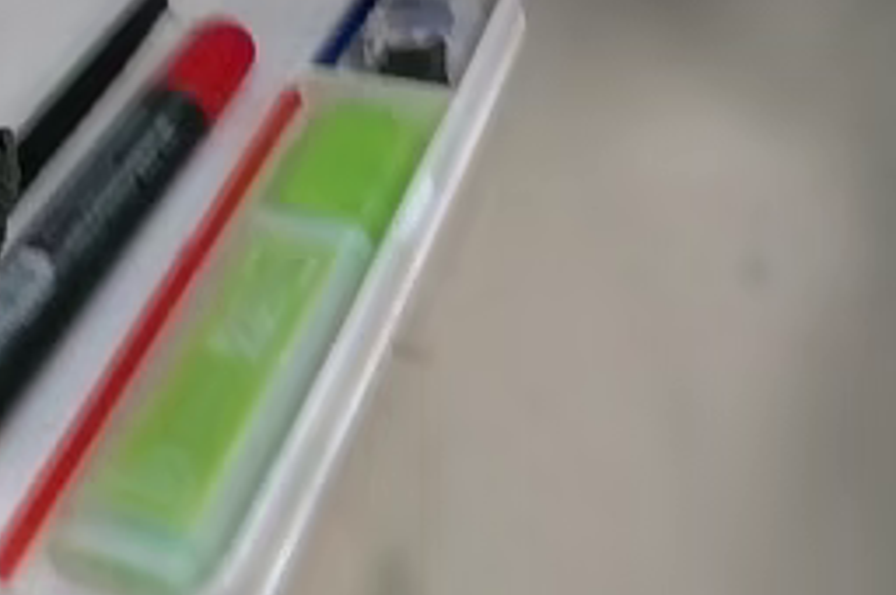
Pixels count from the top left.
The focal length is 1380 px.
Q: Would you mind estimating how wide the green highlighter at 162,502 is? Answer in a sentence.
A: The physical width of the green highlighter at 162,502 comes out to 2.4 cm.
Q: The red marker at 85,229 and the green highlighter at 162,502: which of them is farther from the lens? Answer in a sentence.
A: Between the red marker at 85,229 and the green highlighter at 162,502, the one lying at greater depth is the red marker.
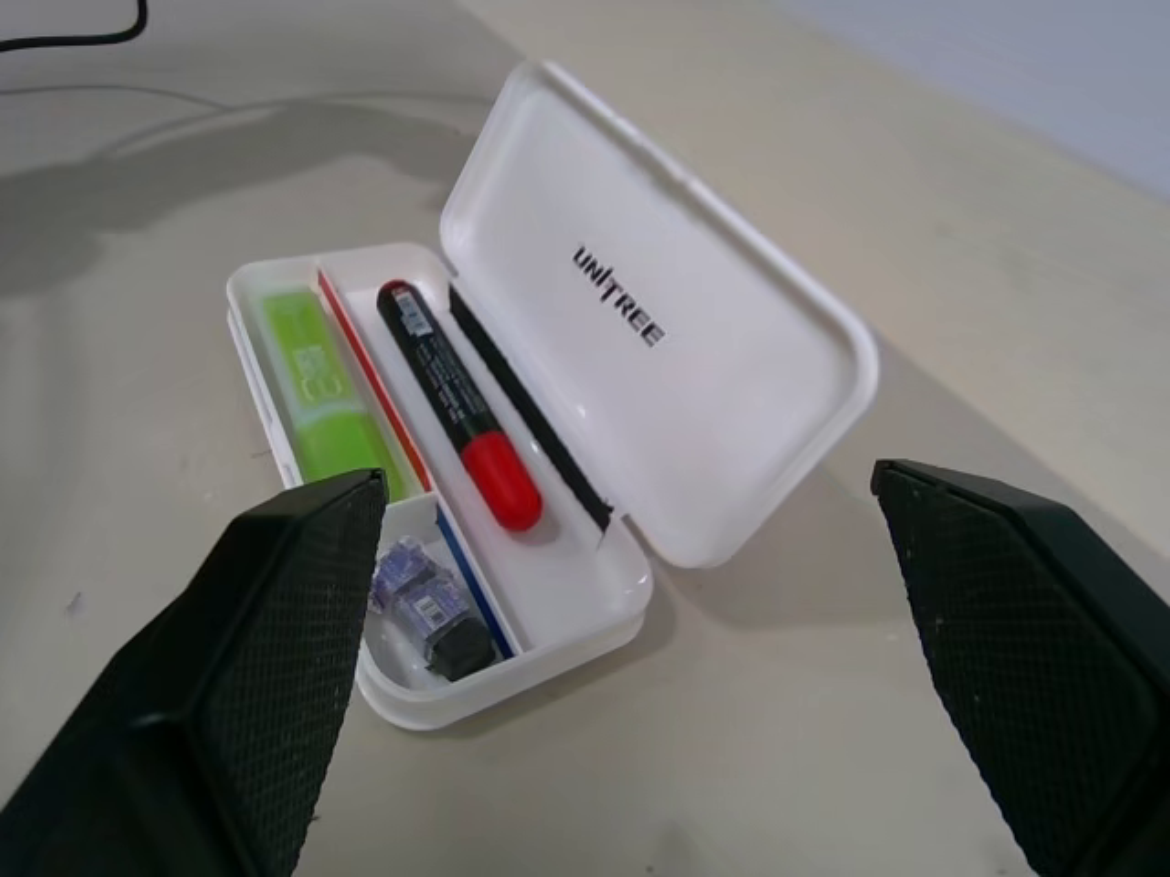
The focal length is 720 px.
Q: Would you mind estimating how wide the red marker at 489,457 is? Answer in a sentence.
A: The physical width of the red marker at 489,457 comes out to 1.6 cm.
